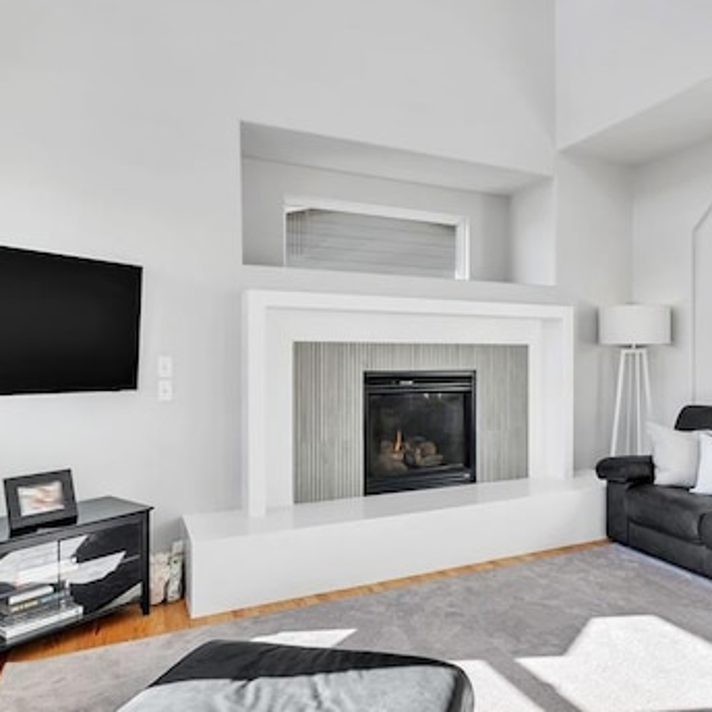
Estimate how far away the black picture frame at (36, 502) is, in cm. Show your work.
Edges: (5, 509), (76, 497)
Physical size ≈ 31.0 cm
Size in pixels = sqrt((76 - 5)^2 + (509 - 497)^2) = 72 px
Focal length ≈ 650 px
Depth = focal length * physical size / size in pixels = 650 * 31.0 / 72 = 279.9 cm
